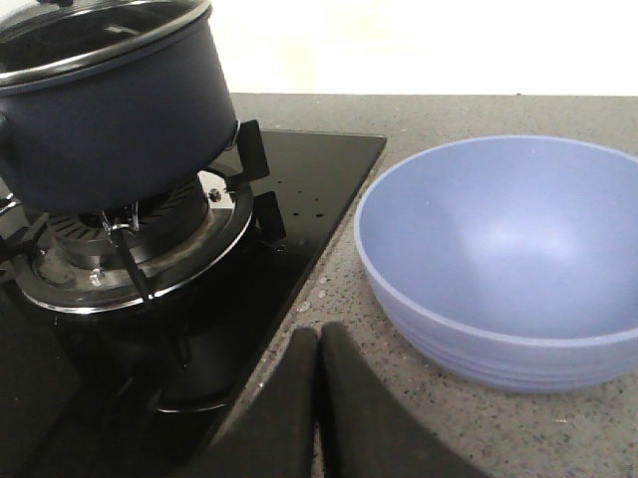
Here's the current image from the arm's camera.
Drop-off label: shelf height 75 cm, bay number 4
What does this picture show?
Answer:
A dark blue pot with a glass lid sits on a black gas stove, beside a pale blue-purple bowl on a speckled counter.
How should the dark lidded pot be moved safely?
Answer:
Check that it is not hot, then keep it level and lift it steadily so the lid doesn't slide off.
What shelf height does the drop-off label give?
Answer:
75 cm
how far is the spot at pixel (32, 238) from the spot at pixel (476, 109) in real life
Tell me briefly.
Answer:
Roughly 0.392m in a straight line.
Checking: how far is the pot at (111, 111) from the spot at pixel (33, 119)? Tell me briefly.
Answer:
Roughly 0.036m in a straight line.
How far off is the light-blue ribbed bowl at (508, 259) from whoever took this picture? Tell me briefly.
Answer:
Around 0.286m.
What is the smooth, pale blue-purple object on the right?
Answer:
It is a bowl.
